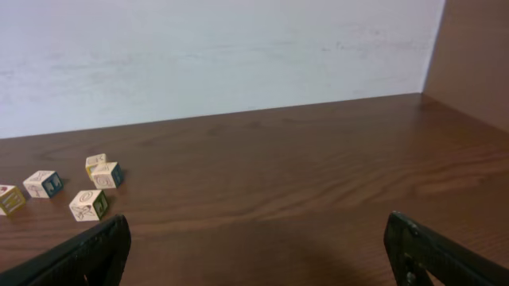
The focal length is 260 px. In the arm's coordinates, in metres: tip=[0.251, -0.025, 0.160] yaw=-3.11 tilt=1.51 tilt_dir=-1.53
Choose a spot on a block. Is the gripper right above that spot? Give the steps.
Block: pixel (43, 183)
Spot straight below the gripper: below the image
Gap right in the image ~ -0.315 m
Gap up in the image ~ 0.226 m
Image right, in the arm's axes = (cos(yaw), sin(yaw)) = (cos(-3.11), sin(-3.11)) = (-1.000, -0.032)
Image up, in the arm's axes = (-sin(yaw), cos(yaw)) = (0.032, -1.000)
Move = gap right * image right + gap up * image up = -0.315 * (-1.000, -0.032) + 0.226 * (0.032, -1.000) = (0.322, -0.216) m
New position = tip + move = (0.251, -0.025) + (0.322, -0.216) = (0.573, -0.241) m
Length of the move = sqrt(0.322**2 + (-0.216)**2) = 0.388 m
Lined up (within 0.02 m)? 0.388 >= 0.02, so no
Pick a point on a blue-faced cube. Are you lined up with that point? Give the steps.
Blue-faced cube: pixel (106, 174)
Spot straight below the gripper: below the image
Gap right in the image ~ -0.229 m
Gap up in the image ~ 0.245 m
Image right, in the arm's axes = (cos(yaw), sin(yaw)) = (cos(-3.11), sin(-3.11)) = (-1.000, -0.032)
Image up, in the arm's axes = (-sin(yaw), cos(yaw)) = (0.032, -1.000)
Move = gap right * image right + gap up * image up = -0.229 * (-1.000, -0.032) + 0.245 * (0.032, -1.000) = (0.237, -0.238) m
New position = tip + move = (0.251, -0.025) + (0.237, -0.238) = (0.488, -0.263) m
Length of the move = sqrt(0.237**2 + (-0.238)**2) = 0.336 m
Lined up (within 0.02 m)? 0.336 >= 0.02, so no
